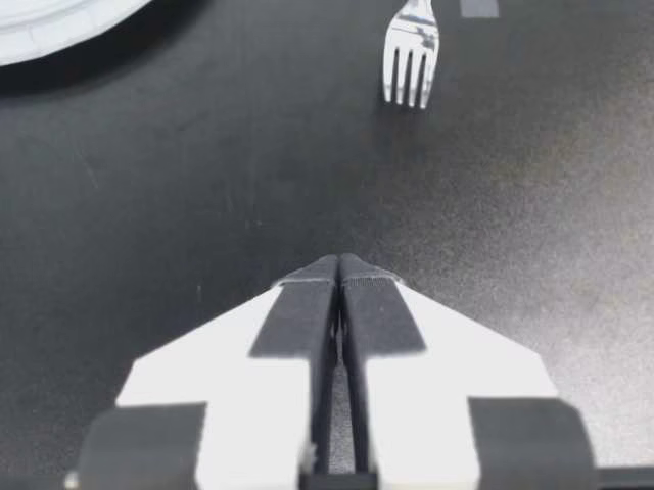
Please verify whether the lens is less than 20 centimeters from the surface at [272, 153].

no

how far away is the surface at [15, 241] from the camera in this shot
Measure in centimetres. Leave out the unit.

28.1

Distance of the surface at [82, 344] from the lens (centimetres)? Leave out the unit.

27.2

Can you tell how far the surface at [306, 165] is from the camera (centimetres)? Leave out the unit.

29.8

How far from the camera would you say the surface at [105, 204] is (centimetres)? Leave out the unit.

28.7

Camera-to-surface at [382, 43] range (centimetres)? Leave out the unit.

31.8

